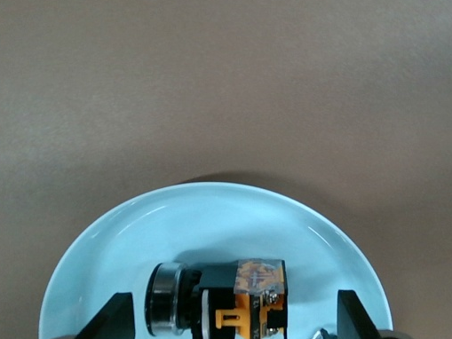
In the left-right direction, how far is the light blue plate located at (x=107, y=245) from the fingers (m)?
Looks like 0.073 metres left.
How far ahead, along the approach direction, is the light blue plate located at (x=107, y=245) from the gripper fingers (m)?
I'd say 0.025 metres.
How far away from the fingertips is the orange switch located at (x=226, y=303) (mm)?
Approximately 7 millimetres.
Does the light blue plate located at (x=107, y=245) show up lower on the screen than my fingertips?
No.
